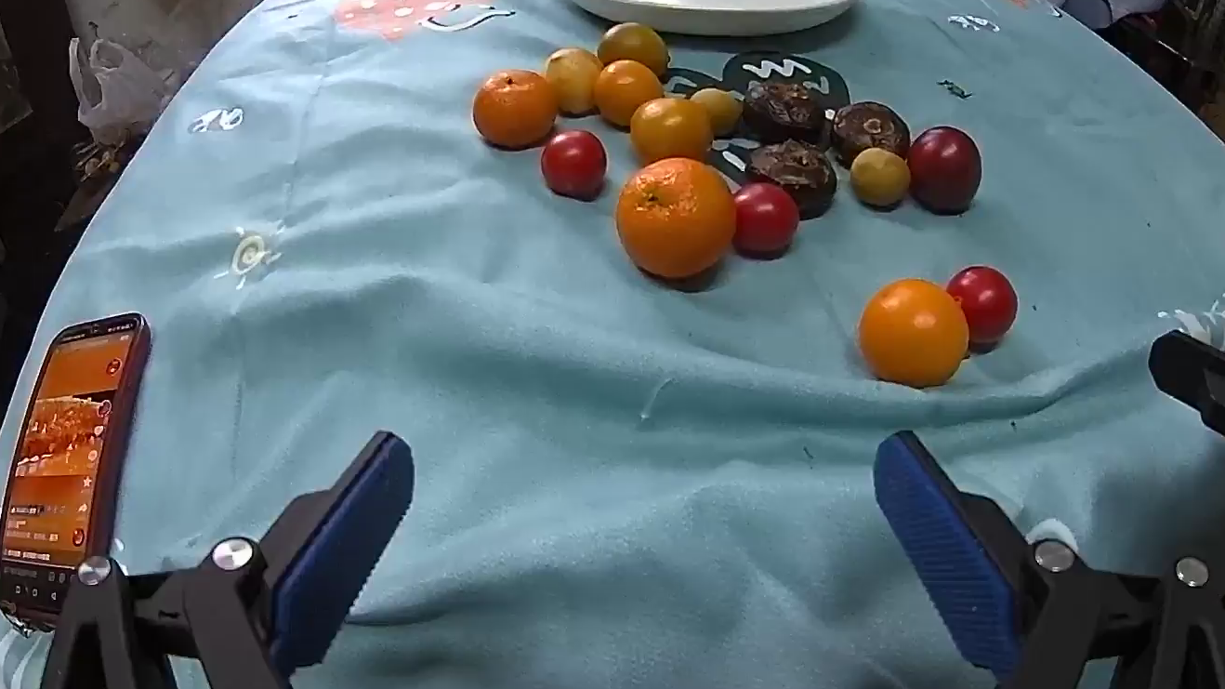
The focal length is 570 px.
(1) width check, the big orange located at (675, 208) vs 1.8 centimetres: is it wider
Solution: Yes.
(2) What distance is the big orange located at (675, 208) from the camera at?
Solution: Somewhere near 20.1 centimetres.
